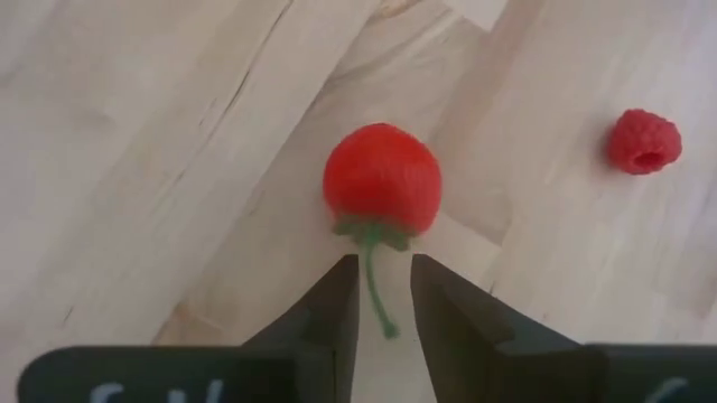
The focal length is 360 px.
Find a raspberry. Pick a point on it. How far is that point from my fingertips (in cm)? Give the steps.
Where the fingertips would meet: pixel (391, 266), depth ≈ 10.9 cm
Raspberry: pixel (645, 141), depth ≈ 13.9 cm
Ahead = object depth − fingertip depth = 13.9 − 10.9 = 3.0 cm
Right of the fingertips ≈ 10.1 cm
Down from the fingertips ≈ -4.3 cm
Distance = √(ahead² + right² + down²) = √(3.0² + 10.1² + (-4.3)²) = 11.4 cm
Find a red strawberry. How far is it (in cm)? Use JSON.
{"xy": [382, 174], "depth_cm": 11.6}
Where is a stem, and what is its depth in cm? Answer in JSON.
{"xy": [389, 328], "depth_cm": 13.3}
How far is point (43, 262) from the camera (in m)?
0.120
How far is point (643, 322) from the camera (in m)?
0.148
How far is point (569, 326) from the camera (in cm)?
14.3
